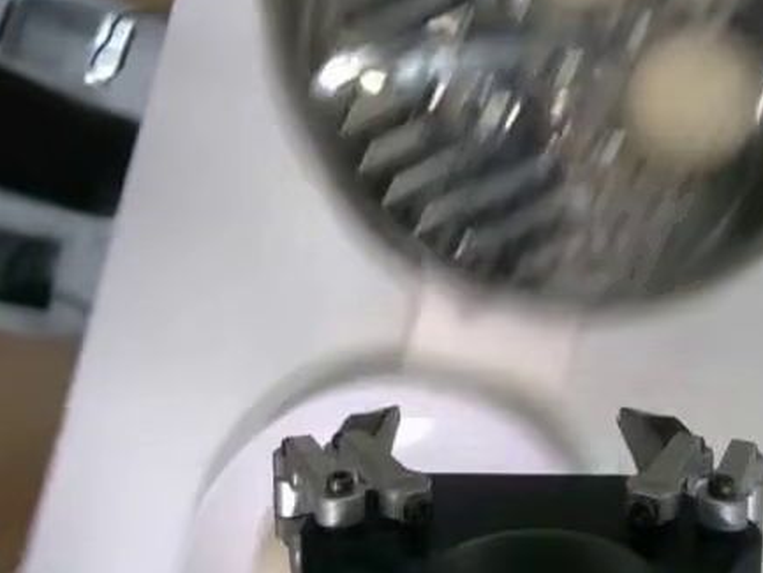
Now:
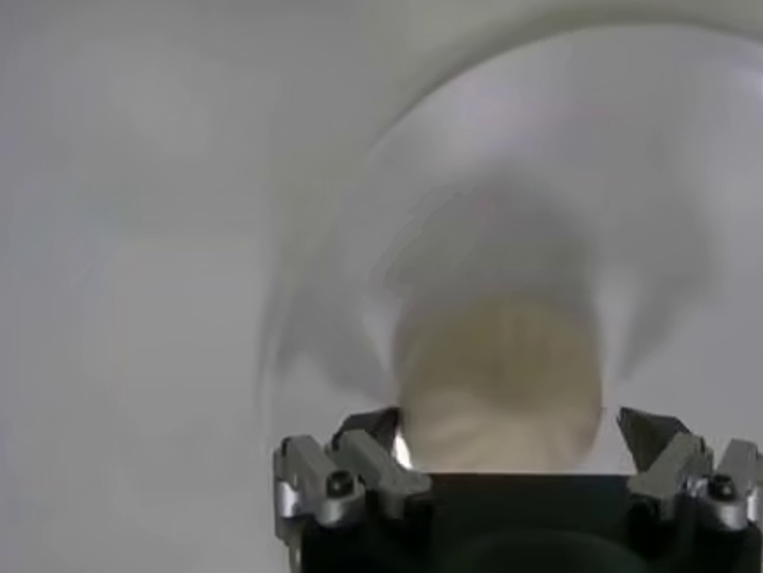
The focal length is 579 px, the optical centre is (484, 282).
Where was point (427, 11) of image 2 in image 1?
[338, 329]
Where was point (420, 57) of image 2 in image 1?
[327, 353]
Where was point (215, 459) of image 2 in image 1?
[155, 541]
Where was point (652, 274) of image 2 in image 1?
hidden
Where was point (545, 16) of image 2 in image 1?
[401, 346]
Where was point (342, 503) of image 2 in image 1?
on the gripper
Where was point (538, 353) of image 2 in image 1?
hidden
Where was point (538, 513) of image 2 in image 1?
on the gripper
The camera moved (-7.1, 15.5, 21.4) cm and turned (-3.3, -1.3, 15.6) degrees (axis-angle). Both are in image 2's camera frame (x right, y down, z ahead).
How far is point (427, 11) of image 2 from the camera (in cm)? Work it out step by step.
In image 1: (338, 329)
Lens distortion: small
Without the rotation = (338, 329) rotated by (3.3, 1.3, -15.6) degrees = (366, 331)
Disparity in y = 331 - 11 = 320 px
Pixels from centre = 331 - 282 = 49 px
Depth = (focal length * move down - pixels from centre * move ahead) / disparity = (579 * 15.5 - 49 * 21.4) / 320 = (8974.5 - 1048.6) / 320 = 7925.9 / 320 = 24.8 cm
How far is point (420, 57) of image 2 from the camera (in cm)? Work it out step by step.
In image 1: (327, 353)
Lens distortion: small
Without the rotation = (327, 353) rotated by (3.3, 1.3, -15.6) degrees = (362, 357)
Disparity in y = 357 - 57 = 300 px
Pixels from centre = 357 - 282 = 75 px
Depth = (focal length * move down - pixels from centre * move ahead) / disparity = (579 * 15.5 - 75 * 21.4) / 300 = (8974.5 - 1605) / 300 = 7369.5 / 300 = 24.6 cm
